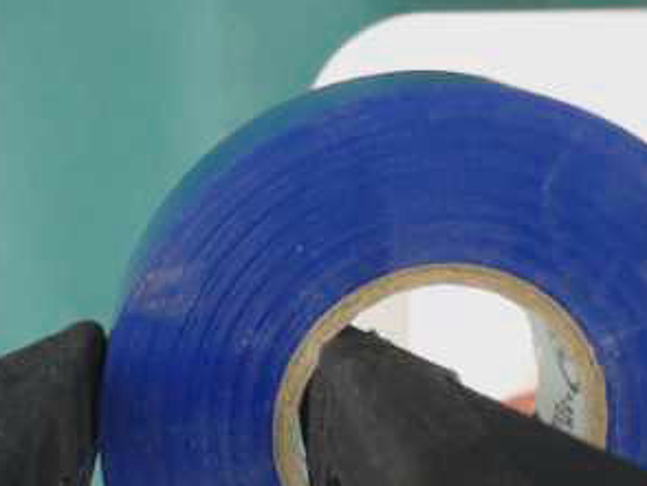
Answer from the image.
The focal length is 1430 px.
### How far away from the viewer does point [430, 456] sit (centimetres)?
about 10.6 centimetres

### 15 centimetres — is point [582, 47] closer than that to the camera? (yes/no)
no

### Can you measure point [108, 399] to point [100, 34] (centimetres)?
about 24.8 centimetres

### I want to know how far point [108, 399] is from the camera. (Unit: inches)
about 5.5 inches

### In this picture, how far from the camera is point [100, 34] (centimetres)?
about 37.5 centimetres

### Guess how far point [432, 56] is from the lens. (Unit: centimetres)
about 35.9 centimetres

